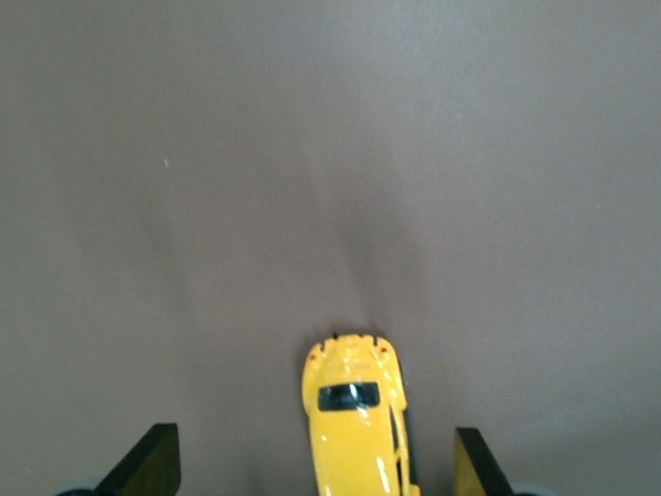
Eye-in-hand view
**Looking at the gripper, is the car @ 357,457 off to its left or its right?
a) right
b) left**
a

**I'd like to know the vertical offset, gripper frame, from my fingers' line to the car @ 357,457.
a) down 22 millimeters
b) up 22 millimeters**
a

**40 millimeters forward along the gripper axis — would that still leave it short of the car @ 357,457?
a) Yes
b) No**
b

